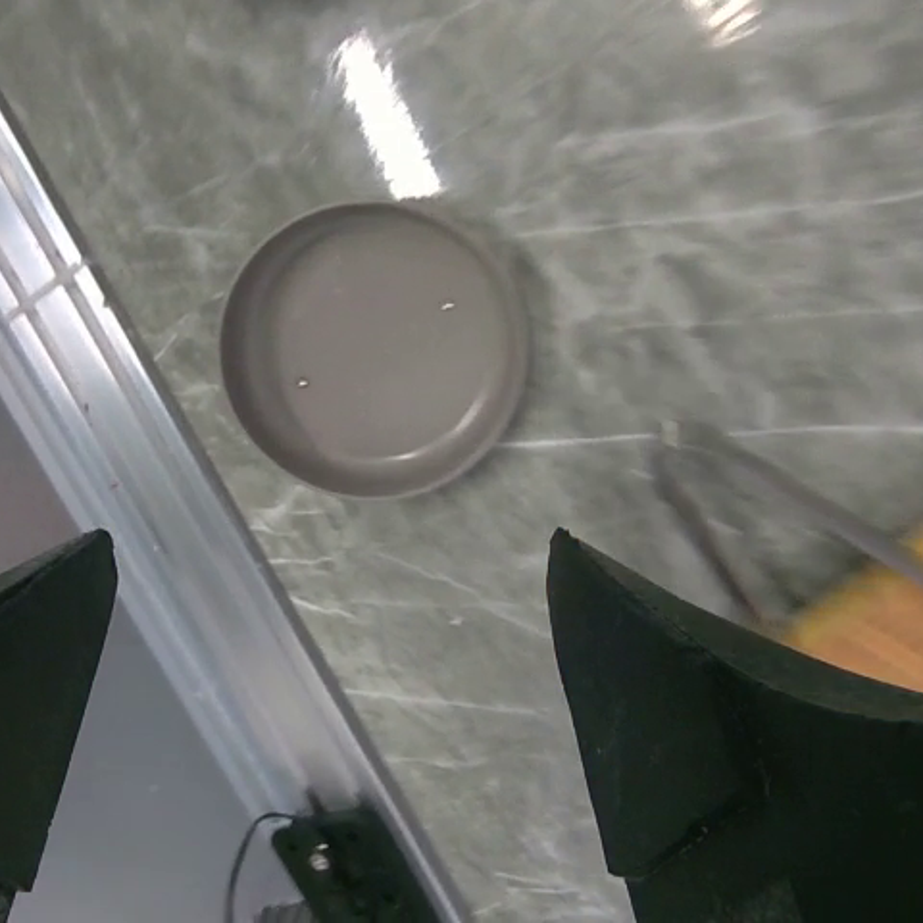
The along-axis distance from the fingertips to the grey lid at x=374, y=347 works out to 14.3 centimetres.
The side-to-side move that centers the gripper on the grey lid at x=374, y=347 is 1.2 centimetres right.
